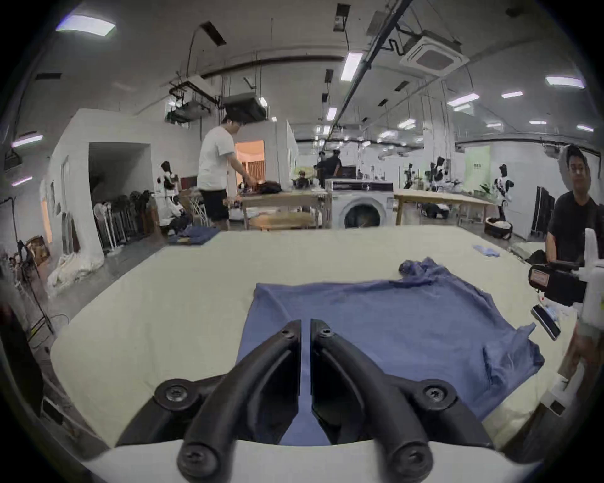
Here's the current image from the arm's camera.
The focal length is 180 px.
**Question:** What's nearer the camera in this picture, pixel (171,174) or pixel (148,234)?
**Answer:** pixel (171,174)

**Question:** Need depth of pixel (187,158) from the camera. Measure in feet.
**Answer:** about 15.0 ft

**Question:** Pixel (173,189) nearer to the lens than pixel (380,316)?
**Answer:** no

